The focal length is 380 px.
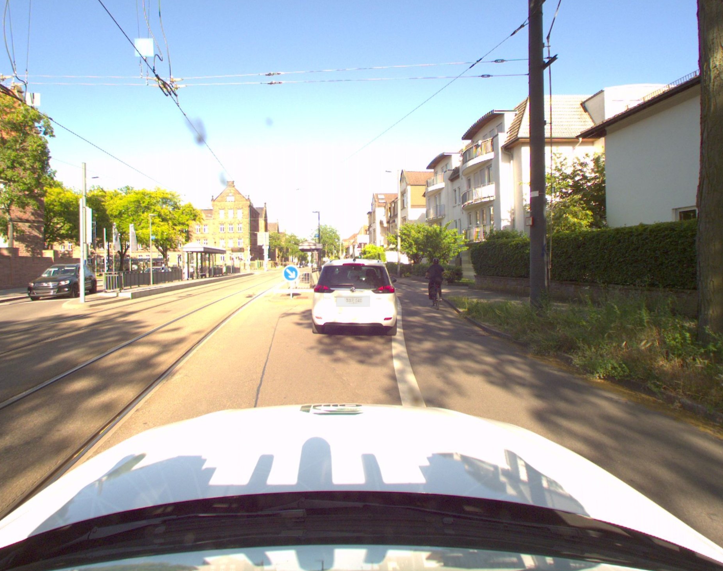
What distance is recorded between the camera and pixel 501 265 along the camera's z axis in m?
16.9

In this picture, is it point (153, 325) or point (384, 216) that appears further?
point (384, 216)

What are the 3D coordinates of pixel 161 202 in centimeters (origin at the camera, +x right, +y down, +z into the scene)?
(-2977, -1223, 5318)

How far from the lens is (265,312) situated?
11.6 meters

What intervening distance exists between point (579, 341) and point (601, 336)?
47 centimetres

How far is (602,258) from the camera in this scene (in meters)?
11.2

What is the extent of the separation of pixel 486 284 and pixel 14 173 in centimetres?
3526

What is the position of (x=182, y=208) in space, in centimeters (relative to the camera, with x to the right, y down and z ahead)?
(-2801, -1187, 5624)

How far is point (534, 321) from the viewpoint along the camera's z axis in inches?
305

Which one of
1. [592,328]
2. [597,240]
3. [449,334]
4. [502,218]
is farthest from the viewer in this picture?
[502,218]

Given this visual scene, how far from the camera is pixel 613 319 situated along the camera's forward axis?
236 inches

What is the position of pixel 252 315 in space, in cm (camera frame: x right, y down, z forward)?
(-329, 87, 1120)

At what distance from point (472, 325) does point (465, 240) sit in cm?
1966

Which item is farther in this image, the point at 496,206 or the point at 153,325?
the point at 496,206

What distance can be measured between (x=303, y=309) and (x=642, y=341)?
28.9 feet

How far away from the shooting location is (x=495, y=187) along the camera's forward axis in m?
25.9

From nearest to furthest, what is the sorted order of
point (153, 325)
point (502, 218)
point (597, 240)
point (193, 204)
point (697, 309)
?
point (697, 309) < point (153, 325) < point (597, 240) < point (502, 218) < point (193, 204)

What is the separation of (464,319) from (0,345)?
10.7 meters

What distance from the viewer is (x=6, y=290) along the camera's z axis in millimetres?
21086

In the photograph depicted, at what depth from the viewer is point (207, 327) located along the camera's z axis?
9082 millimetres

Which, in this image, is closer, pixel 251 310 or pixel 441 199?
pixel 251 310

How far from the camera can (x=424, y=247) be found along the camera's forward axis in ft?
113

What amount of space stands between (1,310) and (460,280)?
2406cm
